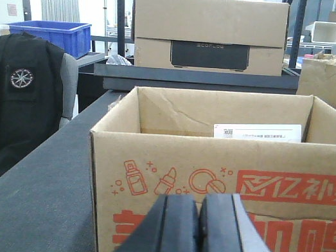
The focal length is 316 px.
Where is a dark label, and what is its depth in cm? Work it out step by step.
Pixel: (210, 56)
Opposite edges: (170, 53), (248, 58)
Apparent size = sqrt((248 - 170)^2 + (58 - 53)^2) = 78 px
True size: about 24.5 cm
Depth = focal length * true size / apparent size = 316 * 24.5 / 78 = 99.3 cm
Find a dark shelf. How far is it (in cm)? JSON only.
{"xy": [194, 78], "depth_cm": 95.5}
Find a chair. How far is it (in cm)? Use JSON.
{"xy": [27, 93], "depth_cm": 109.9}
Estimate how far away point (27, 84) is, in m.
1.098
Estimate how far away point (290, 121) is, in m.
0.374
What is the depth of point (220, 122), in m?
0.377
